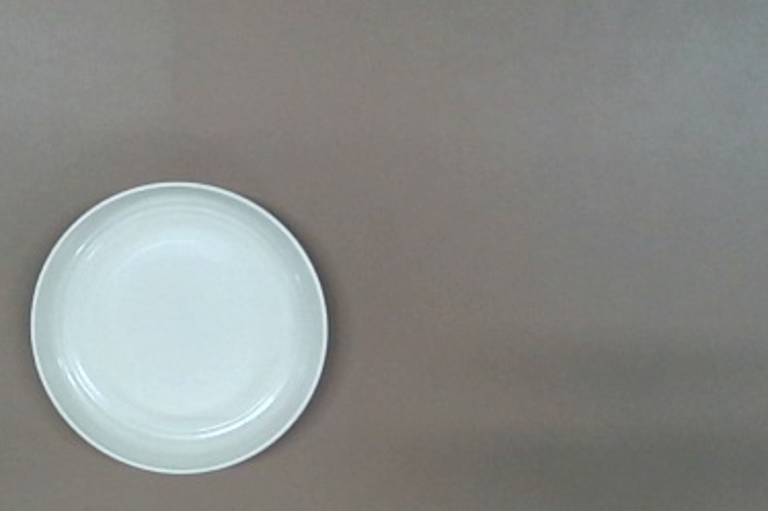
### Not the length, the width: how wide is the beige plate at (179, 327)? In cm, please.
Probably around 20.1 cm.

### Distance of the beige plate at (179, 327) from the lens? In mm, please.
Somewhere near 552 mm.

